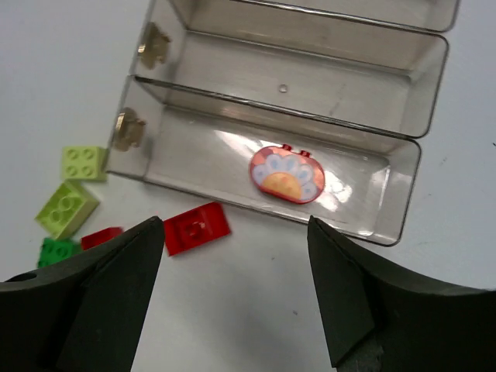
To sit in the horizontal centre of the image, should the green brick at <71, 204> move right or left?
Answer: right
Horizontally speaking, would a leftward step take the gripper toward the red square plastic brick at <202, 225>? (yes/no)
Answer: yes
If the camera-carrying gripper advances 10 cm, do the fingertips travel past the point even with the red square plastic brick at <202, 225>? (yes/no)
Answer: yes
Should the robot move its gripper left or right to line up with the green lego at <56, 251>?
Answer: left
